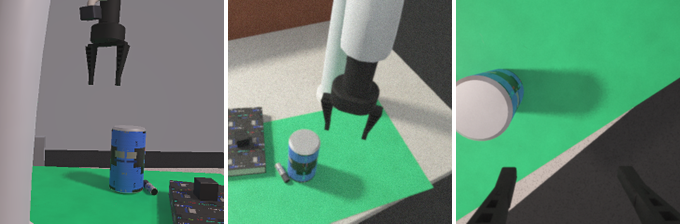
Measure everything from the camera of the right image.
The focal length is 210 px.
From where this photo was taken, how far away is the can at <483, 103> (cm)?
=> 19.1
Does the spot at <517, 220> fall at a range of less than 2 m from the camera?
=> Yes
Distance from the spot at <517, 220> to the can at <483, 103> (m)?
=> 1.406
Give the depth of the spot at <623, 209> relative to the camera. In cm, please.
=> 143.0
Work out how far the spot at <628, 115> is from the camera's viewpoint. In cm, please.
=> 126.2
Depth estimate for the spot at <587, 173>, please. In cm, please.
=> 133.3
